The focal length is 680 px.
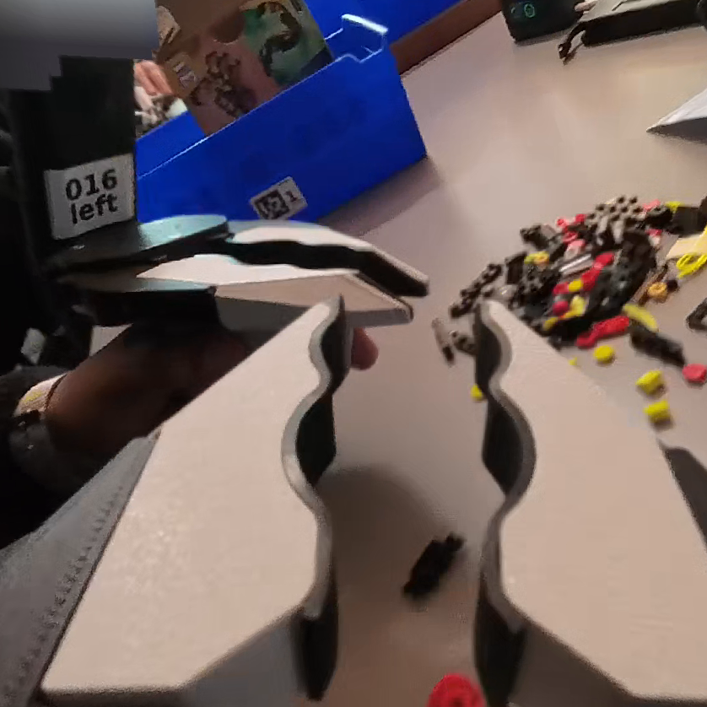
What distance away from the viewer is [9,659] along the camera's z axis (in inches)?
2.70

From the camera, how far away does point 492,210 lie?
17.43 inches

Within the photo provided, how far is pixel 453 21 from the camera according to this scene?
85.7cm

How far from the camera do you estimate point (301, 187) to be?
0.58 meters

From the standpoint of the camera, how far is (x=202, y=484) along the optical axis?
8.8cm

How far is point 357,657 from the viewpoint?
0.769 feet

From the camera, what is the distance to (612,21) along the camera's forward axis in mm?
565

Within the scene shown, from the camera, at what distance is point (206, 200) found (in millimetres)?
564

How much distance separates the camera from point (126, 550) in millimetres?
79
